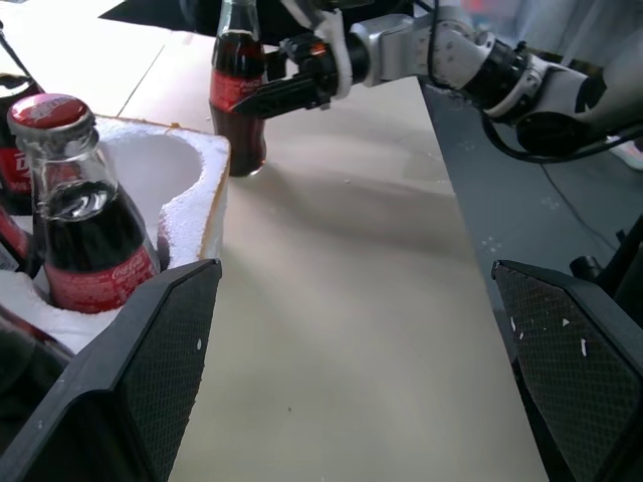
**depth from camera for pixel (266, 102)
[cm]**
34.4 centimeters.

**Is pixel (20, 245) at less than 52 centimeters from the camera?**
Yes.

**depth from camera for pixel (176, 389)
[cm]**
7.3 centimeters.

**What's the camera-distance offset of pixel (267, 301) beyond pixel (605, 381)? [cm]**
24.2 centimeters.

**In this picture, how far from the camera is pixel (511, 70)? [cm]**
36.8 centimeters.

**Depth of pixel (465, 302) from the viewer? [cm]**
33.7 centimeters.

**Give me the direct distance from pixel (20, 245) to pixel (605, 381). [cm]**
25.6 centimeters.

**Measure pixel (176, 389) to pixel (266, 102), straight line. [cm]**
31.1 centimeters.

